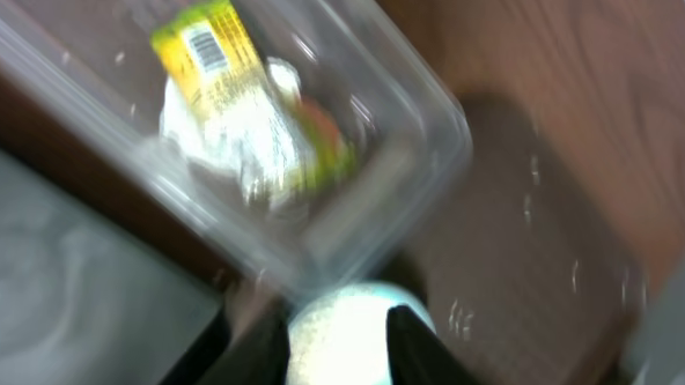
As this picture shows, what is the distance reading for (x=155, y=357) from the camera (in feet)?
0.876

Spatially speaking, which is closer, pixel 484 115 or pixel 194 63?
pixel 194 63

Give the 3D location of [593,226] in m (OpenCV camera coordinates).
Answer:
(0.246, 0.033, 0.371)

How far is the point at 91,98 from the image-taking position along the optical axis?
240 mm

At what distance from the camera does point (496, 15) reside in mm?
315

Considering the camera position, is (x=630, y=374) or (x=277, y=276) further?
(x=630, y=374)

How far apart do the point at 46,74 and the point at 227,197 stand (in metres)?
0.135

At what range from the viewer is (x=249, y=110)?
22.5 cm

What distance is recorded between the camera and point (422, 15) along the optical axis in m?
0.297

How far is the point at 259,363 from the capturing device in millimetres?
68

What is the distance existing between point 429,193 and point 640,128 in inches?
9.51

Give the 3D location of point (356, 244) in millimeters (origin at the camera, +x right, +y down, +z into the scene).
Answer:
(11, 42, 303)

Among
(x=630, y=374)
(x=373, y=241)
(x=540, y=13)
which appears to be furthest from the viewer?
(x=630, y=374)

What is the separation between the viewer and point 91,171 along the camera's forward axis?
0.245m

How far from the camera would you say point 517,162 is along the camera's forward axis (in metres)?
0.336

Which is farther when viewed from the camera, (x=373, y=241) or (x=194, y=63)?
(x=373, y=241)

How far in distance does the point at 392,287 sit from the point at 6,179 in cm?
28.1

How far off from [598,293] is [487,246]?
14.8cm

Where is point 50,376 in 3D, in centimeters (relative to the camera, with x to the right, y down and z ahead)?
(-19.9, 12.6, 25.1)

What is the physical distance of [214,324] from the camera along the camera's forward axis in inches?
10.87

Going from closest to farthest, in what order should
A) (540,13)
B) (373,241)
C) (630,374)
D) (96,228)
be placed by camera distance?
(96,228) < (373,241) < (540,13) < (630,374)

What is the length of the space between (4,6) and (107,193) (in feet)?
0.411
